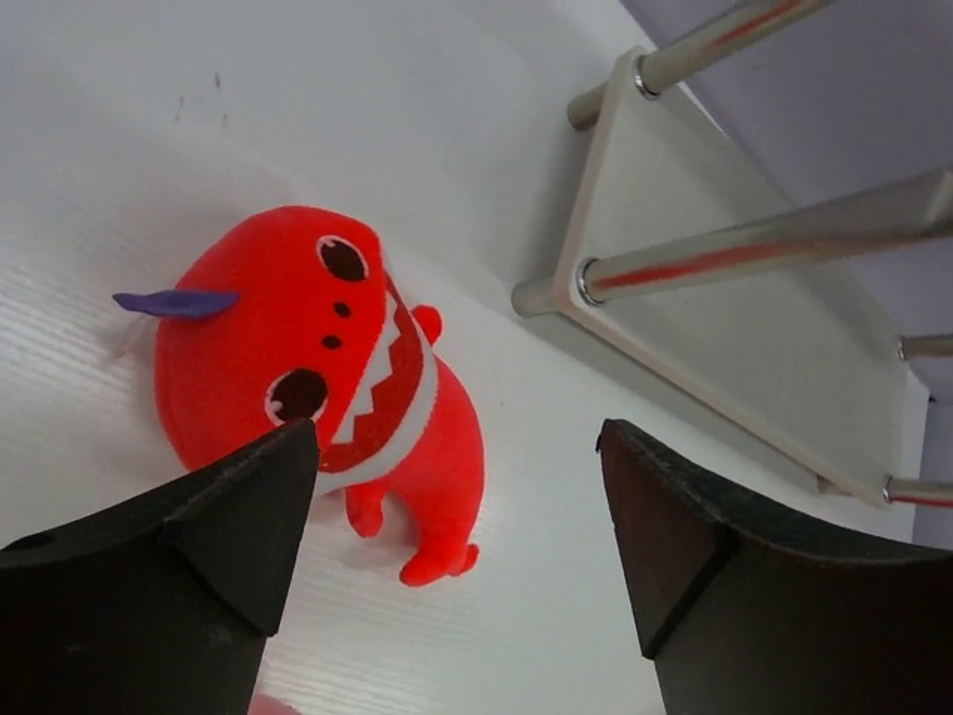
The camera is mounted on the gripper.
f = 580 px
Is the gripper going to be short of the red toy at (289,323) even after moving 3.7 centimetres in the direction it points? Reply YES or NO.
YES
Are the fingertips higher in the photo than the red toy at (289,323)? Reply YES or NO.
NO
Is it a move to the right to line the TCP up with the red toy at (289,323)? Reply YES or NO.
NO
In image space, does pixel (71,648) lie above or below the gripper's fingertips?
below
